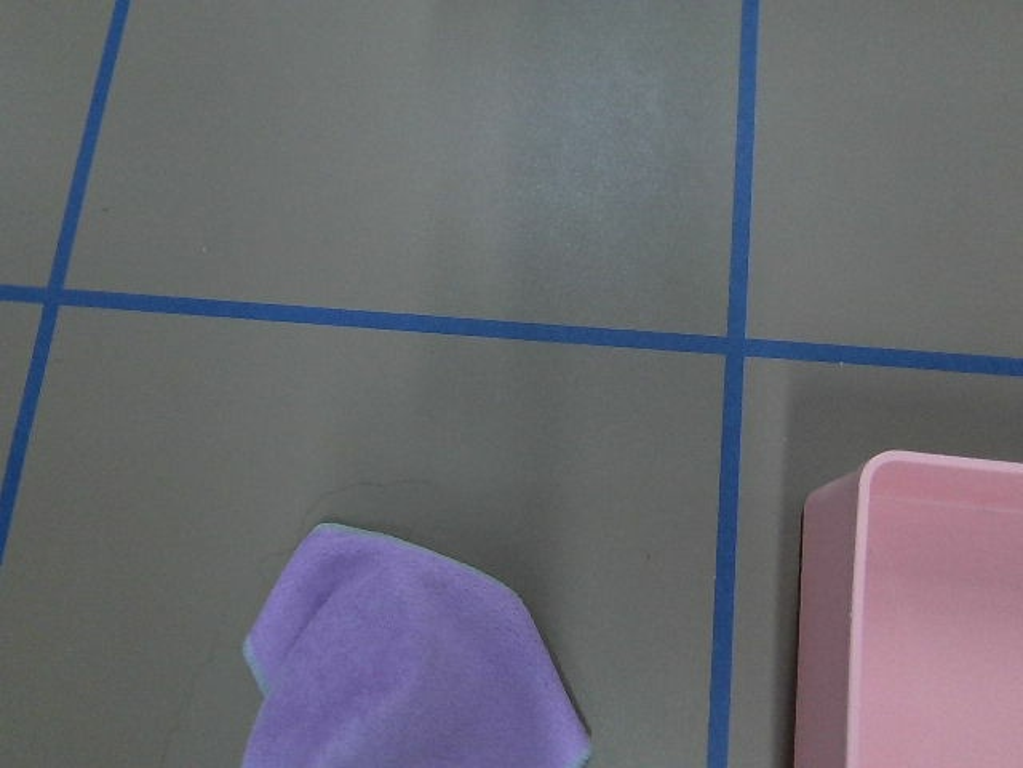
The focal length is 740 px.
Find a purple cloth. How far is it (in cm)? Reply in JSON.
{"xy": [408, 672], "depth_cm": 33.4}
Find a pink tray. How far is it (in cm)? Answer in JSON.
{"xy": [921, 618], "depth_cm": 36.9}
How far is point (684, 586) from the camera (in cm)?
38.2
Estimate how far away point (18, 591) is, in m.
0.407
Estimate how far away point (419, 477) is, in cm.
40.3
